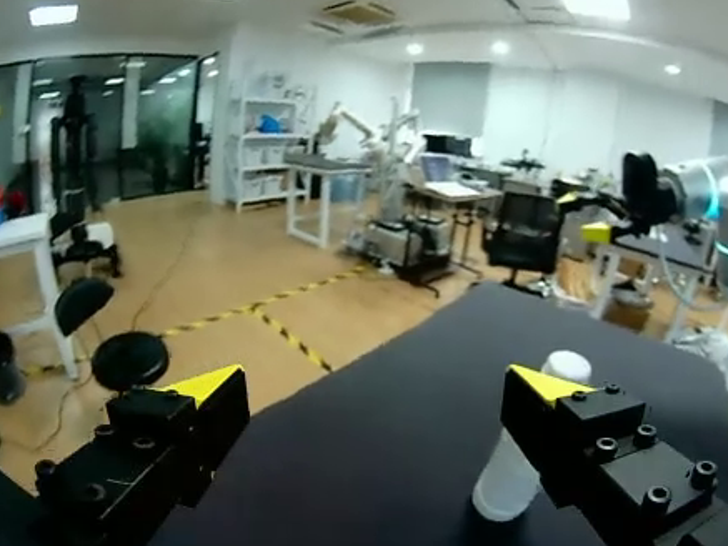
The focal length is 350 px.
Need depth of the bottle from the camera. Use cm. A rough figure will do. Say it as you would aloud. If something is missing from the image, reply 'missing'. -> twenty-seven centimetres
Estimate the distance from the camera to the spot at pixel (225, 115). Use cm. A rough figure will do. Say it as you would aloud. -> three hundred fifty-three centimetres
